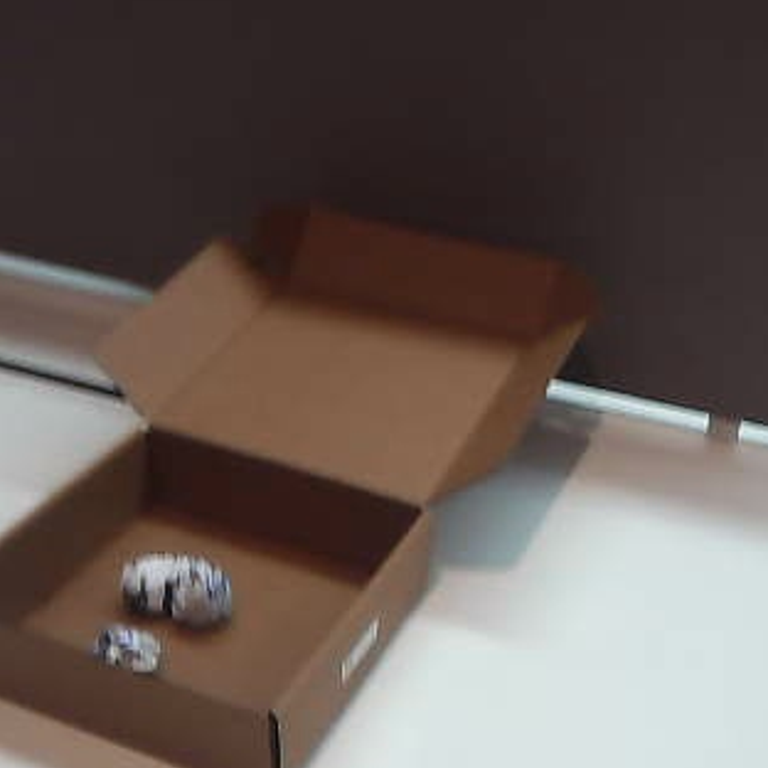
If the left and right halves of the photo were swapped, would the balls end up in the right half? -> yes
If the robot turned its wrist camera as little as possible so that the balls ended up dead centre, would it turn left or right? -> left
